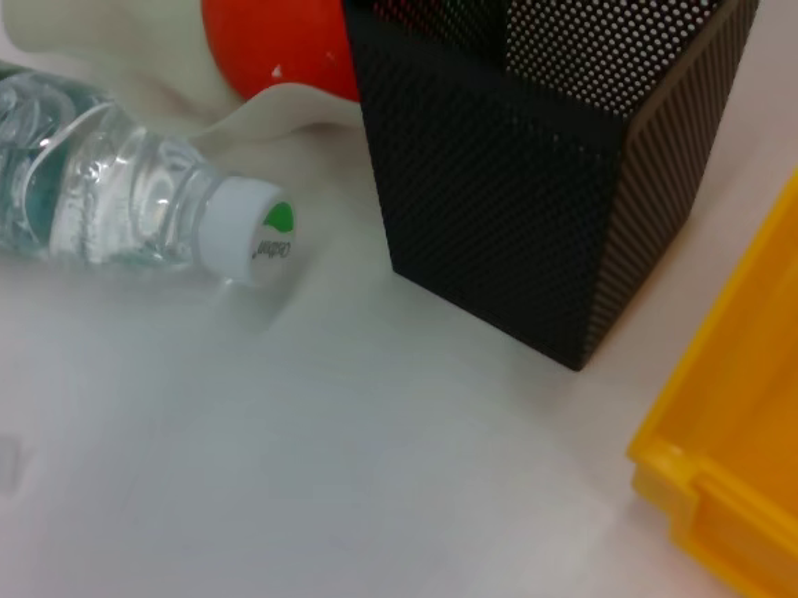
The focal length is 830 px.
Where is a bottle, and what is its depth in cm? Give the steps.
Pixel: (33, 159)
Edges: (73, 260), (115, 103)
Apparent size = √((115 − 73)² + (260 − 103)²) = 163 px
True size ≈ 5.2 cm
Distance from the camera = focal length × true size ÷ apparent size = 830 × 5.2 ÷ 163 = 26.5 cm
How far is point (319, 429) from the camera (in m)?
0.261
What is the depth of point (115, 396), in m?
0.276
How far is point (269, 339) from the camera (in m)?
0.279
